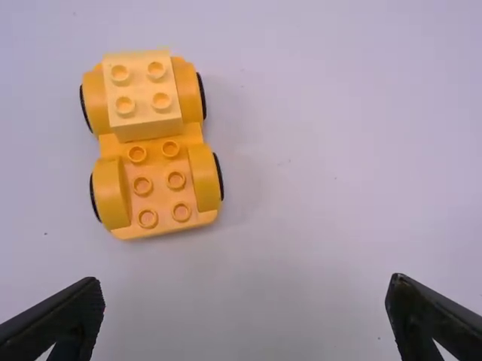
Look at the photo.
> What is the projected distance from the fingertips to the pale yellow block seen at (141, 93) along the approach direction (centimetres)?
7 cm
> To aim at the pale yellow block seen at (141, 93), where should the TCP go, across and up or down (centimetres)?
left 5 cm, up 5 cm
